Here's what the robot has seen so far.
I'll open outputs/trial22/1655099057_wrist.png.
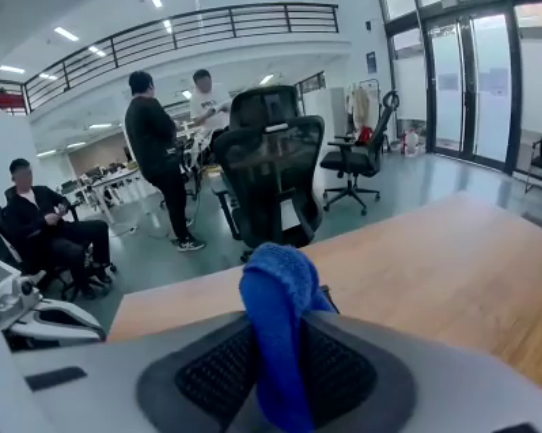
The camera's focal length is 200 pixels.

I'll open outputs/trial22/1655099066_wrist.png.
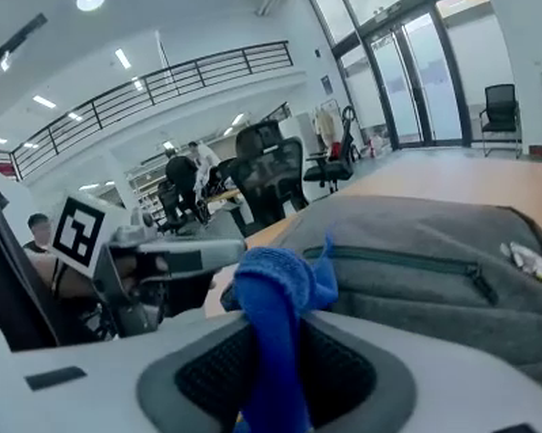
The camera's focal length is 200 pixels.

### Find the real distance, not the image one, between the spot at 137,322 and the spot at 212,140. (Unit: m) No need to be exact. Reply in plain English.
roughly 7.5 m

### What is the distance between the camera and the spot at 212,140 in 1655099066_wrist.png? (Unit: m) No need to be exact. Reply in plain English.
The depth is 6.9 m.

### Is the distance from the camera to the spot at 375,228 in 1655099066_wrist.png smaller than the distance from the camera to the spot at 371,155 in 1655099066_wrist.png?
yep

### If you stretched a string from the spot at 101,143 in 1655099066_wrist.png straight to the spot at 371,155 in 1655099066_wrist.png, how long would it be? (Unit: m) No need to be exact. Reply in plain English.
Straight line: 6.2 m.

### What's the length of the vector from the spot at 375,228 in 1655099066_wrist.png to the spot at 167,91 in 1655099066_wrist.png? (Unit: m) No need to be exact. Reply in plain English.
It comes to 5.6 m.

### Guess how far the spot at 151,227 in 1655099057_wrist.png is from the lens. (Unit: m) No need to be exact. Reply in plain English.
That's 2.7 m.

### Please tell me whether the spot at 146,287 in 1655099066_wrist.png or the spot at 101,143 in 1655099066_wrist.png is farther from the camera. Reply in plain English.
The spot at 101,143 in 1655099066_wrist.png is the farther one.

